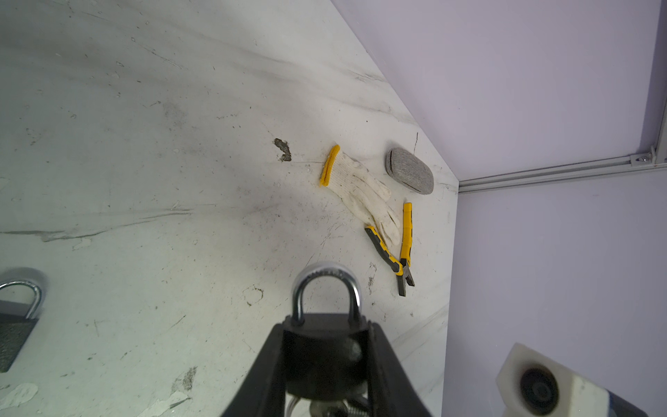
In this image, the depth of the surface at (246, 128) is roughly 11 in.
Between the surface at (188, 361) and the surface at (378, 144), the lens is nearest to the surface at (188, 361).
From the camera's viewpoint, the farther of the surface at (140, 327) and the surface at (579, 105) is the surface at (579, 105).
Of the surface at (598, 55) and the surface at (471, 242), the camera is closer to the surface at (598, 55).
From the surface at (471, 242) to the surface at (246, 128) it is 28 in.
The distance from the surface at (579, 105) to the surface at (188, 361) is 29 in.
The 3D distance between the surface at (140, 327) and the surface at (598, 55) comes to 28 in.
